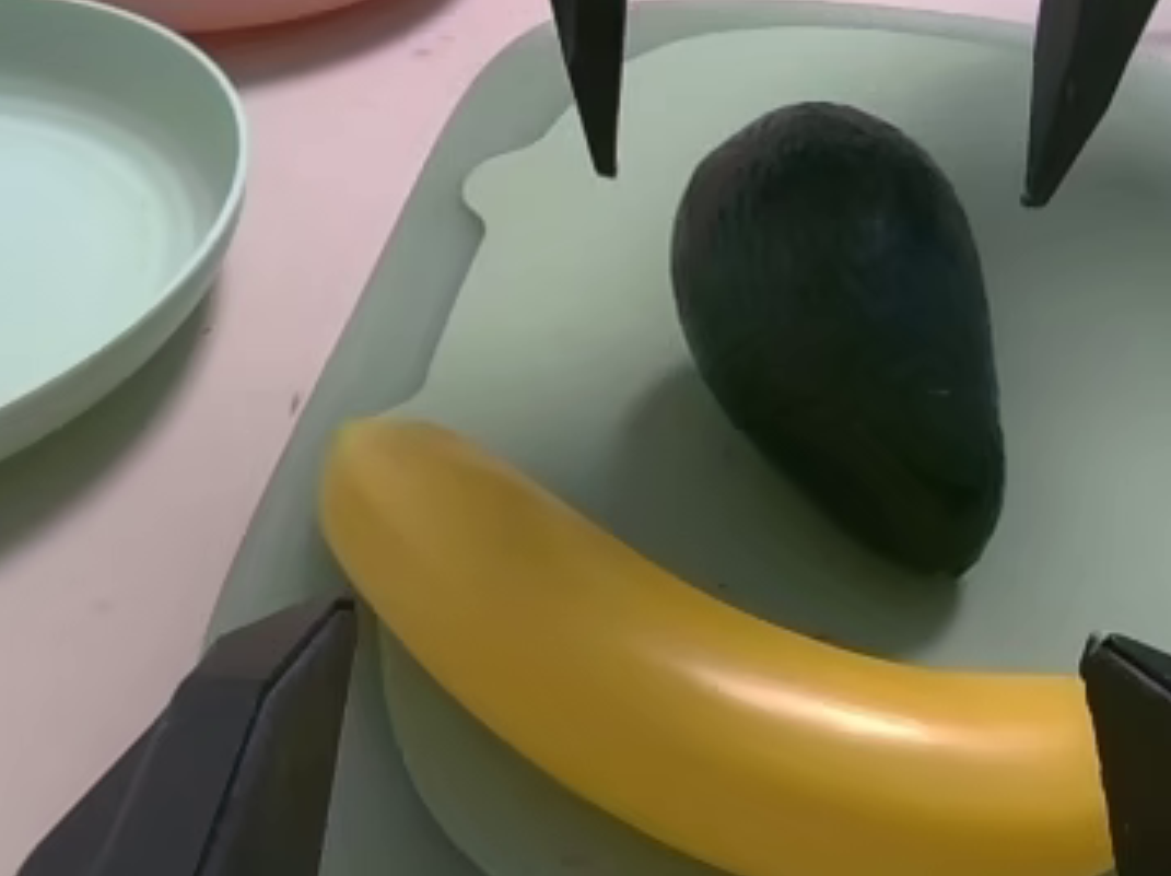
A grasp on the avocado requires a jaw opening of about 5.3 cm.
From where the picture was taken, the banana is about 18.0 cm away.
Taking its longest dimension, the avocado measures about 8.5 cm.
